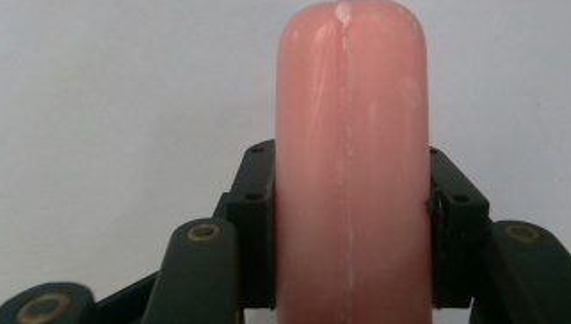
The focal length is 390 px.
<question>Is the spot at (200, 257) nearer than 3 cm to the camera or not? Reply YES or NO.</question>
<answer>NO</answer>
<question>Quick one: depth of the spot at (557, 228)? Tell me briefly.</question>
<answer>About 13.6 cm.</answer>
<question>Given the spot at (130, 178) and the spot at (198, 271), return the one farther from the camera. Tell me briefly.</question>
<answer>It would be the spot at (130, 178).</answer>
